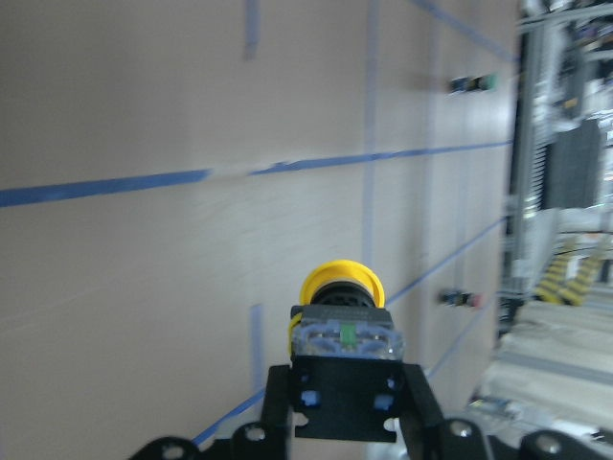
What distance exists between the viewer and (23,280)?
0.278 metres

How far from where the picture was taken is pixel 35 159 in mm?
278

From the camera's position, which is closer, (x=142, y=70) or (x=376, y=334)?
(x=376, y=334)

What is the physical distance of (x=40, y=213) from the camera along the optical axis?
0.283 meters

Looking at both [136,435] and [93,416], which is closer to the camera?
[93,416]

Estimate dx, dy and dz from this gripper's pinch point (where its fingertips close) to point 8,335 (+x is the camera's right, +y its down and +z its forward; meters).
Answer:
(-0.198, 0.007, 0.113)

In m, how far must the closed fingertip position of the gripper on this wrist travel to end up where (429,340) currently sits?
0.843

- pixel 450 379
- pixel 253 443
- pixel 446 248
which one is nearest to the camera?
pixel 253 443

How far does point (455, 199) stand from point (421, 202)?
0.699 ft

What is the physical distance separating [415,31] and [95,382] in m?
0.694

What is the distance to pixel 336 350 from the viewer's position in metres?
0.137

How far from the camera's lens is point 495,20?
3.724 feet

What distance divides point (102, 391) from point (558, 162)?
207.8cm

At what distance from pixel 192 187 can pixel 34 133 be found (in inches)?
5.13

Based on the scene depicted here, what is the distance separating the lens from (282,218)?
0.489 m

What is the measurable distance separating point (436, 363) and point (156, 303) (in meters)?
0.795

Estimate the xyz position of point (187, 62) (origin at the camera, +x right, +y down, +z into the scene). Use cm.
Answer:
(-10.0, -13.9, 36.5)

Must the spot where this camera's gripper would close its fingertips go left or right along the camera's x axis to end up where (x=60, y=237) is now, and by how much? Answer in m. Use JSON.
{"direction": "left", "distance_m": 0.177}

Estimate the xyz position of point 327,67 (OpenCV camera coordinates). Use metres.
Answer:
(0.022, -0.197, 0.534)

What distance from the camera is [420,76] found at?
2.541 ft

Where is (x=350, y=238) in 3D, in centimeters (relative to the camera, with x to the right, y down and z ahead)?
(5.8, 0.9, 62.3)

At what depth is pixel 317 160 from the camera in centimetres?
53.6

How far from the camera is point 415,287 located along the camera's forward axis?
2.776 ft

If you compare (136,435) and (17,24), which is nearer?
(17,24)

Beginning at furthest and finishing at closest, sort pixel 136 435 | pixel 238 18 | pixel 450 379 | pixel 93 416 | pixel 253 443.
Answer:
pixel 450 379 → pixel 238 18 → pixel 136 435 → pixel 93 416 → pixel 253 443

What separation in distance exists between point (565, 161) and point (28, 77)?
2.108 meters

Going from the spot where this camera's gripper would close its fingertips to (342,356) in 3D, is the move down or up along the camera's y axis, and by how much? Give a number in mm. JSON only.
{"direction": "up", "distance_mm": 19}
